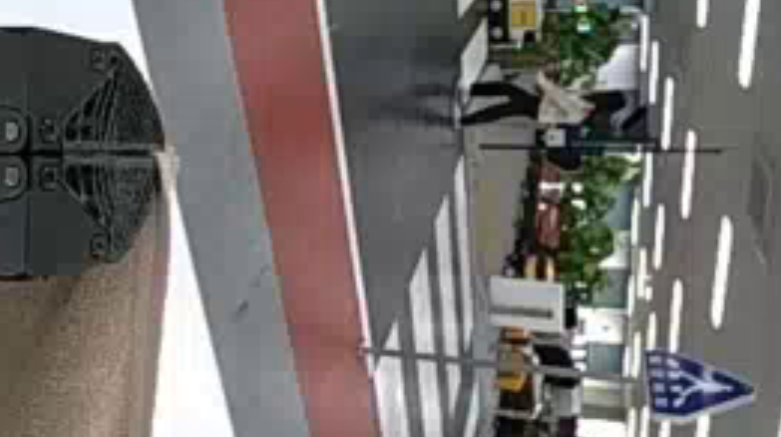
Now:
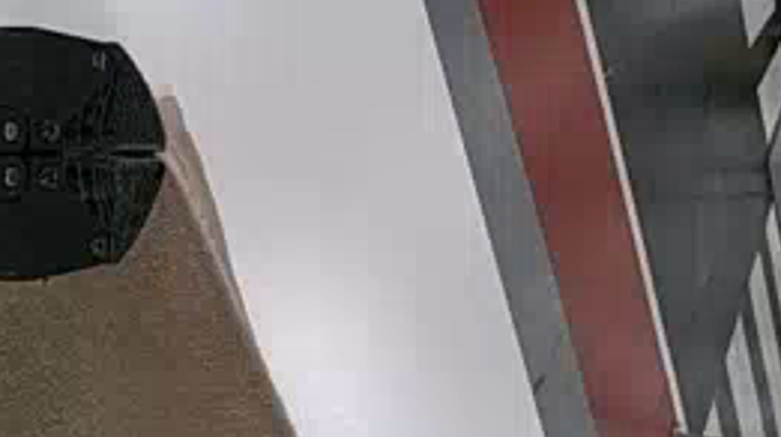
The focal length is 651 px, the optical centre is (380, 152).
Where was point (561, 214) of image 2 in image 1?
[276, 155]
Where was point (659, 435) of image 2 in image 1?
[347, 350]
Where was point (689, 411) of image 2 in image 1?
[374, 329]
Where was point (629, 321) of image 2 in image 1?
[330, 253]
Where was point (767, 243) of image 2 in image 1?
[454, 189]
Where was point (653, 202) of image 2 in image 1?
[362, 148]
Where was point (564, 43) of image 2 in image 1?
out of view
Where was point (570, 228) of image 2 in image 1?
[283, 169]
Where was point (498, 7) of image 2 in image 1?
out of view
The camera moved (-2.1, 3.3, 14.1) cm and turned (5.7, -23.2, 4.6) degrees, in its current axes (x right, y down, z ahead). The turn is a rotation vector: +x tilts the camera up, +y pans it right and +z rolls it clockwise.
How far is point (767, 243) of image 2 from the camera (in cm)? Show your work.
In image 1: (454, 189)
Lens distortion: small
Corrected for the turn = (454, 189) rotated by (-5.7, 23.2, -4.6) degrees = (760, 247)
Shift in x = 760 − 767 = -7 px, too small to triangulate
Depth by eye ≈ 537.2 cm
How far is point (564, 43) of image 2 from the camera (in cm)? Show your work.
In image 1: out of view, so can't triangulate
Depth by eye ≈ 273.9 cm
